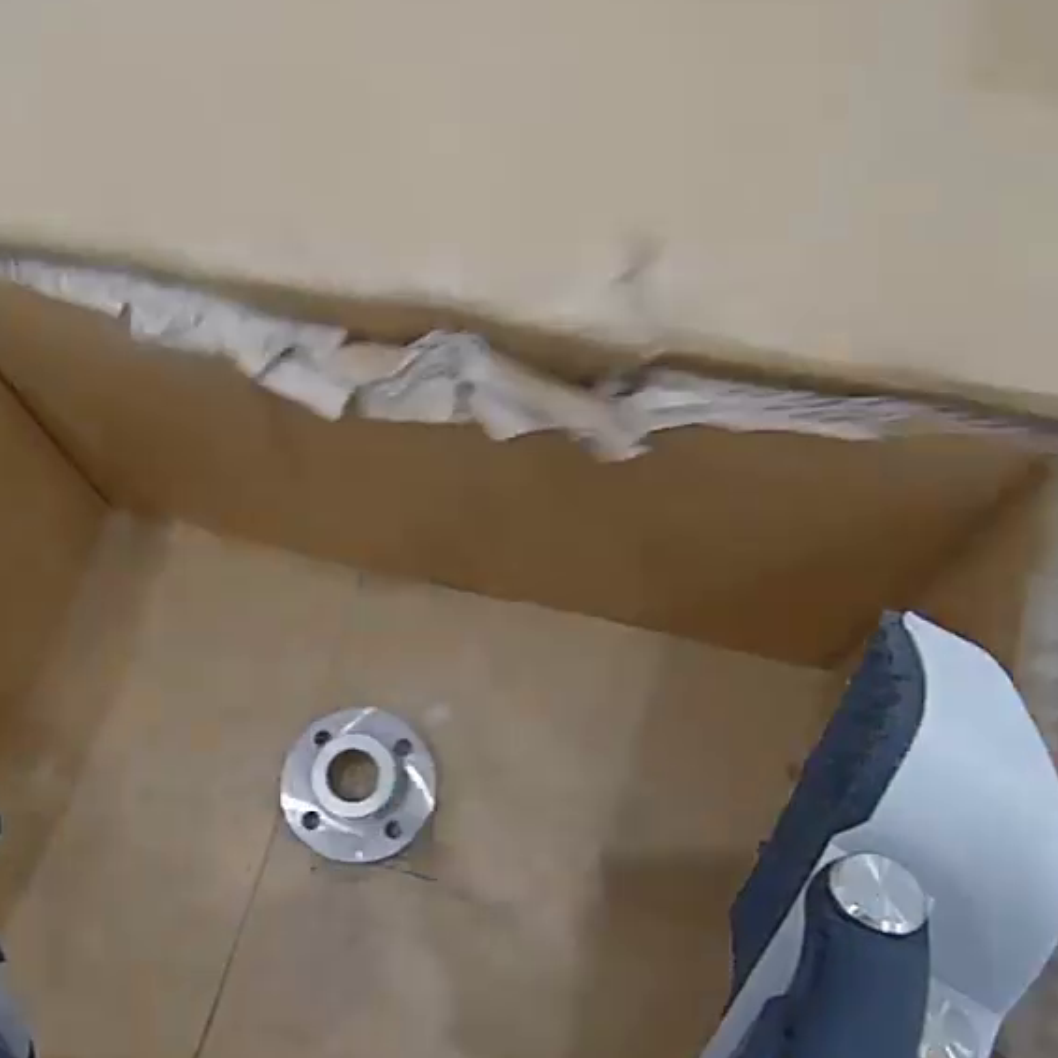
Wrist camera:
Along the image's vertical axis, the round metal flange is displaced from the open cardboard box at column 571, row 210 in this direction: down.
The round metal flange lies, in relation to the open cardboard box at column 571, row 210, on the left side of it in the image.
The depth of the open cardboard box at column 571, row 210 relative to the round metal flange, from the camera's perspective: closer.
